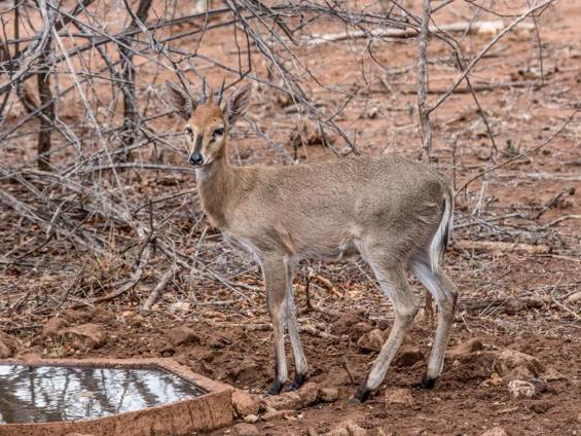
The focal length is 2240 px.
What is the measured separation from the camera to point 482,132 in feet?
86.2

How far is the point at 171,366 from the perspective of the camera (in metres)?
12.7

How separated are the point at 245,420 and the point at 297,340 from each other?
1830 mm

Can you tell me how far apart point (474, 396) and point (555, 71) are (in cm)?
1892

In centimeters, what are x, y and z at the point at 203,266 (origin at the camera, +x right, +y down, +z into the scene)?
(-67, 37, 1706)

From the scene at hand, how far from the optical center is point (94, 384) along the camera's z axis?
1233 cm

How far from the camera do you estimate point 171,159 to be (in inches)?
917

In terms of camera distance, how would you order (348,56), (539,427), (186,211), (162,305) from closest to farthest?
(539,427)
(162,305)
(186,211)
(348,56)

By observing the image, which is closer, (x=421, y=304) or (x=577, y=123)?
(x=421, y=304)

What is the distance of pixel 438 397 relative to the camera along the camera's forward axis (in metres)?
12.5

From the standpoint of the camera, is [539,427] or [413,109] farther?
[413,109]

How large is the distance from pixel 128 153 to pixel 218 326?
5040mm

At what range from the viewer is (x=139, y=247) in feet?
58.1

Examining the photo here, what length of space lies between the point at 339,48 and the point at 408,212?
19.8m

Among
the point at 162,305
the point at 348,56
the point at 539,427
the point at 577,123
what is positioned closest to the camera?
the point at 539,427

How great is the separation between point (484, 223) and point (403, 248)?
15.9ft

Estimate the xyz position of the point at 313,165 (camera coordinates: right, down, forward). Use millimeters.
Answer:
(139, -325, 13750)

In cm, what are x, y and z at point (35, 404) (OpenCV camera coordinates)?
(-133, 97, 1168)

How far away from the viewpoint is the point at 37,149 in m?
23.5

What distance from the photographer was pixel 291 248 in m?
13.2

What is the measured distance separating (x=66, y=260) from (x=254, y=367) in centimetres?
477

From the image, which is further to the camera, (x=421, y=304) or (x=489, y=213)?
(x=489, y=213)

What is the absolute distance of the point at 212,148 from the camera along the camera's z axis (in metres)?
13.2
